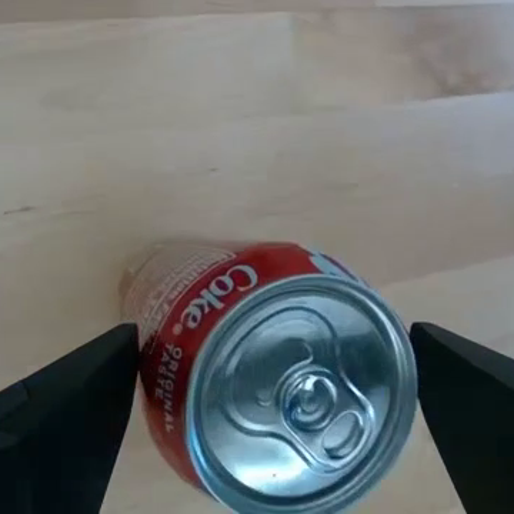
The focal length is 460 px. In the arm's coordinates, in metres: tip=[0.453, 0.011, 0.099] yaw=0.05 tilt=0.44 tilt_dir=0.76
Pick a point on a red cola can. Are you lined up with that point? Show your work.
Red cola can: at (276, 371)
Where the gripper would land: (268, 342)
Error right in the picture ≈ -0.005 m
Error up in the picture ≈ -0.002 m
Picture right, in the arm's axes = (cos(yaw), sin(yaw)) = (cos(0.05), sin(0.05)) = (0.999, 0.050)
Picture up, in the arm's axes = (-sin(yaw), cos(yaw)) = (-0.050, 0.999)
Move = error right × picture right + error up × picture up = -0.005 × (0.999, 0.050) + (-0.002) × (-0.050, 0.999) = (-0.005, -0.002) m
Goal = tip + move = (0.453, 0.011) + (-0.005, -0.002) = (0.448, 0.009) m
Length of the move = √((-0.005)² + (-0.002)²) = 0.005 m
Lined up (within 0.02 m)? 0.005 < 0.02, so yes
